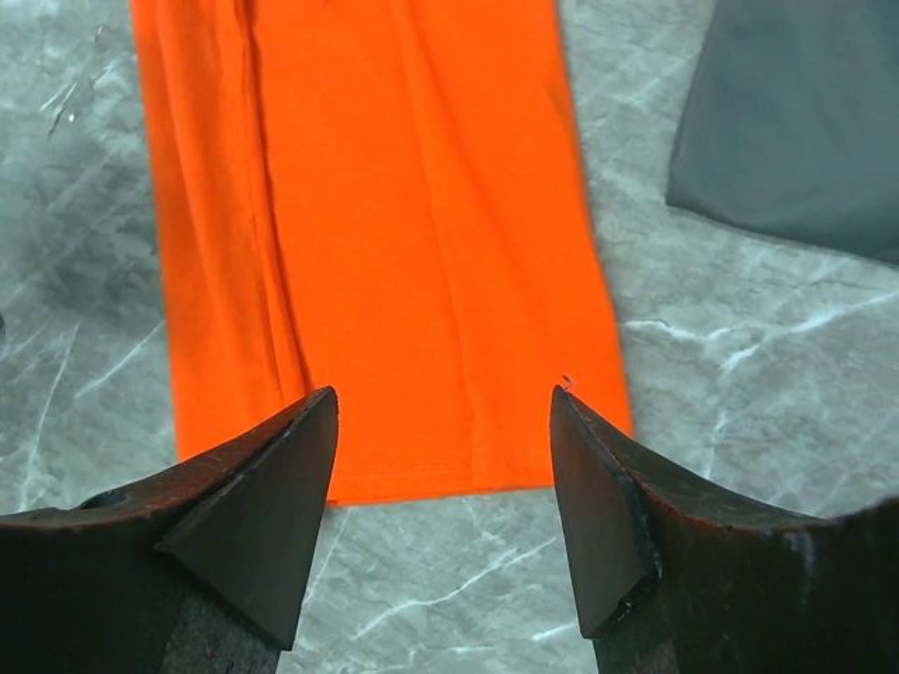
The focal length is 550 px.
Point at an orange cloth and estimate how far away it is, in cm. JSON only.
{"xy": [375, 235], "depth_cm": 30.6}
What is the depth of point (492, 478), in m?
0.30
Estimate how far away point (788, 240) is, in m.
0.27
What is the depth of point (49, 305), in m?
0.34
